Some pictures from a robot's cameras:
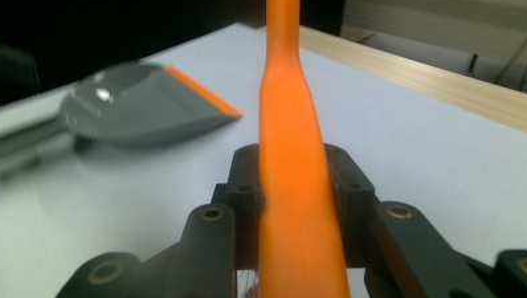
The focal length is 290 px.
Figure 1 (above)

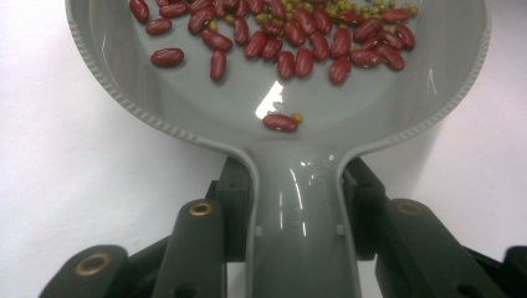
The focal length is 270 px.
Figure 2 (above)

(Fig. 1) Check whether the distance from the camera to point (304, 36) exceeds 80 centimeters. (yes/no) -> No
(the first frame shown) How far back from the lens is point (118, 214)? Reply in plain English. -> It's about 22.5 centimeters away.
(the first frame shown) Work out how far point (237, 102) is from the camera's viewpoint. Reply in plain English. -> 32.7 centimeters, roughly.
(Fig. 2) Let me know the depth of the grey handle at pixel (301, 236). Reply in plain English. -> Estimated at 7.5 centimeters.
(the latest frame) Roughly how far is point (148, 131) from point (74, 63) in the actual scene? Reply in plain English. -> ~7.1 centimeters
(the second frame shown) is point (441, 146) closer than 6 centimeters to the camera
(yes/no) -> No
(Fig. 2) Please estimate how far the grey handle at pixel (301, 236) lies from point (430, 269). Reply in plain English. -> My estimate is 3.2 centimeters.
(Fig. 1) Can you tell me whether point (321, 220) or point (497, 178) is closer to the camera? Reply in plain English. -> Should be point (321, 220).
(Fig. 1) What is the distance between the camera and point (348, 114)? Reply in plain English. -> Point (348, 114) sits about 28.6 centimeters away.
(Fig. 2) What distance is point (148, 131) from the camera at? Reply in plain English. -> Close to 14.3 centimeters.
